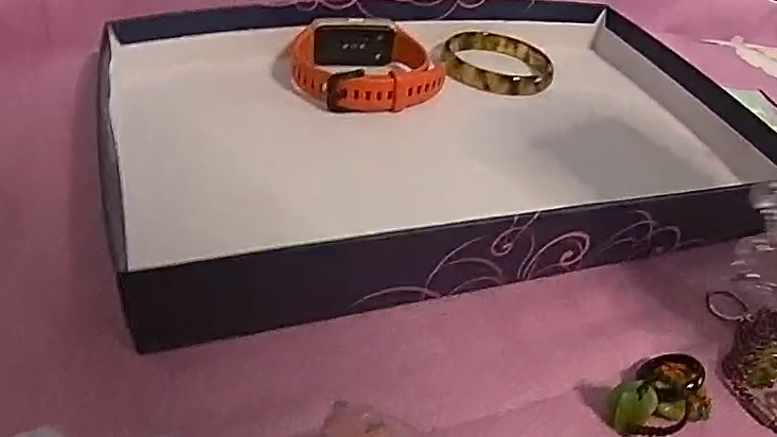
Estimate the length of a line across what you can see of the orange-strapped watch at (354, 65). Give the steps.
Physical span ≈ 6.9 cm
Edges: (290, 65), (441, 65)
Span in the image = 441 - 290 = 151 px
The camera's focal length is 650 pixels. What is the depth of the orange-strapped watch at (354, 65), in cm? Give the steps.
Depth = focal length × physical span / span in the image = 650 × 6.9 / 151 = 29.7 cm
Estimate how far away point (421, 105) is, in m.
0.292
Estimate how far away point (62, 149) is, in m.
0.258
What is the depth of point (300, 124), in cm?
27.1
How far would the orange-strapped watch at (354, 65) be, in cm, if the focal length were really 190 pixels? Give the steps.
Depth = focal length × physical span / span in the image = 190 × 6.9 / 151 = 8.7 cm
